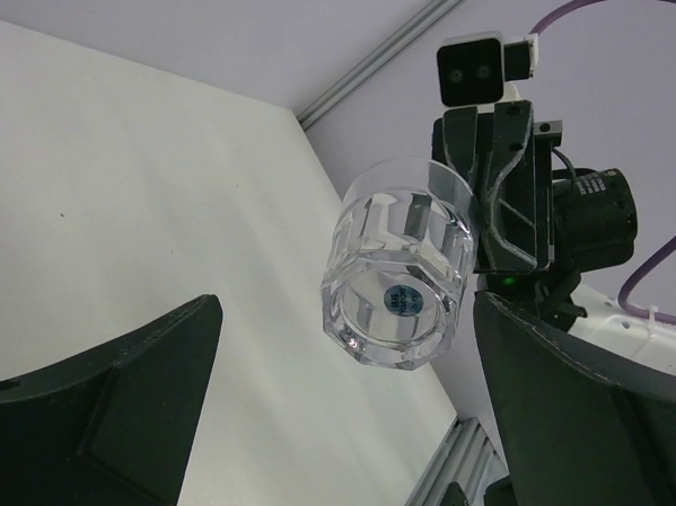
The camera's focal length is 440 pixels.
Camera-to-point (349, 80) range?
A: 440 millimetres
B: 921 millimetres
B
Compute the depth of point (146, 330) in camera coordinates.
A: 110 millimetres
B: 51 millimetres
A
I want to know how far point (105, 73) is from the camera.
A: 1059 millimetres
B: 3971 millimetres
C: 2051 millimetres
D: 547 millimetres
D
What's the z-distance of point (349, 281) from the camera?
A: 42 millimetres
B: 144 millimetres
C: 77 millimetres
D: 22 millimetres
B
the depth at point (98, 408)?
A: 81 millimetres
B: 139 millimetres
A
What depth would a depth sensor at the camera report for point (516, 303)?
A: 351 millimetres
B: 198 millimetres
A
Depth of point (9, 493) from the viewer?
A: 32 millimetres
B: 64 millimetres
B
